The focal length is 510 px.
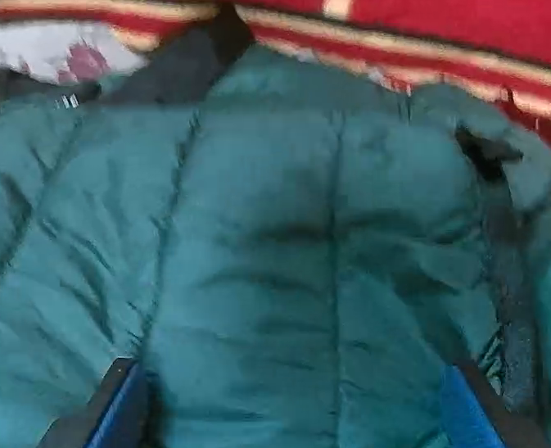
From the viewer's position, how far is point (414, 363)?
11.4 cm

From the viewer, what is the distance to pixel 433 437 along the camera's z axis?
0.11m

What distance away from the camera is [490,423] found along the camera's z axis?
0.277ft

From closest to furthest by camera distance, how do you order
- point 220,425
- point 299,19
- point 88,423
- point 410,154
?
1. point 88,423
2. point 220,425
3. point 410,154
4. point 299,19

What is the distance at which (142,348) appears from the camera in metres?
0.12

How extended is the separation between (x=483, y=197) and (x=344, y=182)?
4.1 cm

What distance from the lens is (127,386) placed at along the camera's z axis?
9.8 cm

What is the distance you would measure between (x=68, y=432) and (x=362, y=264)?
0.265ft

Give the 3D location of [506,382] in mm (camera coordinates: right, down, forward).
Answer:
(58, 39, 113)

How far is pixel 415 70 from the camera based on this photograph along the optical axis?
242 mm

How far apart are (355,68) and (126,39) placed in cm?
11.7

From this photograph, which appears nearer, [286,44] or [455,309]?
[455,309]

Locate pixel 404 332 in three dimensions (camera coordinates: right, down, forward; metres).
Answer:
(0.031, 0.026, 0.118)

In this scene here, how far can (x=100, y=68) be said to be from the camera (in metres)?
0.25

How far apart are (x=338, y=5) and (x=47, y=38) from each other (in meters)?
0.16

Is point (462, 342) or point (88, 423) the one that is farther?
point (462, 342)

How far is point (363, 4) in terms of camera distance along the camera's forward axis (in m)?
0.23

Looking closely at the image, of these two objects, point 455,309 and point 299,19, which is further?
point 299,19

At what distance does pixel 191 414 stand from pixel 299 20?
0.626 ft

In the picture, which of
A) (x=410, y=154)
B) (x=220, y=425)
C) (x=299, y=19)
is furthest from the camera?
(x=299, y=19)

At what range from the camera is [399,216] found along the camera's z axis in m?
0.13

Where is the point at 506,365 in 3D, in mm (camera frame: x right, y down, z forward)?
(58, 35, 114)
